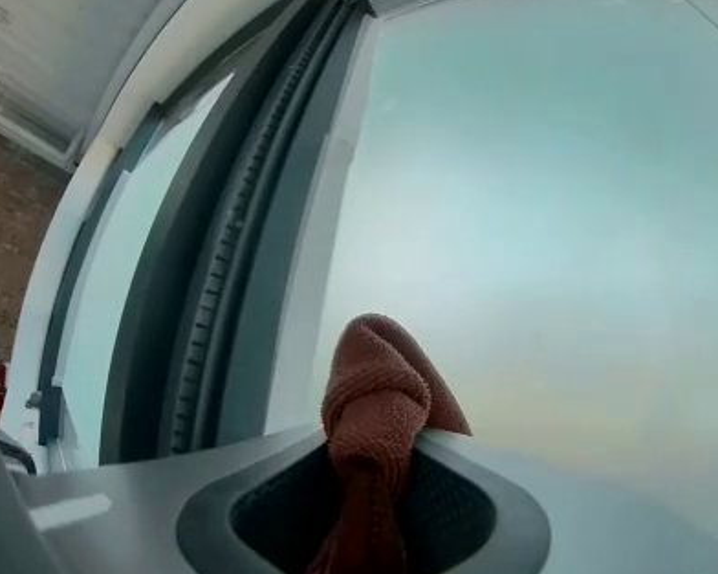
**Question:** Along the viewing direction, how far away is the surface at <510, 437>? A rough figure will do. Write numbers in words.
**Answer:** fourteen centimetres

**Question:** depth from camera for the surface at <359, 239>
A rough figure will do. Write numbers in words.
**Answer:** twenty-five centimetres

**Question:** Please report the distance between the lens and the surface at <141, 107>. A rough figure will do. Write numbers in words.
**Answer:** one hundred forty-nine centimetres

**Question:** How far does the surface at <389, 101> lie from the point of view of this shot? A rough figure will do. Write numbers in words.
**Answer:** thirty centimetres

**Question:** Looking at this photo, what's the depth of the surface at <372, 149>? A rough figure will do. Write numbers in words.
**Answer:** twenty-nine centimetres

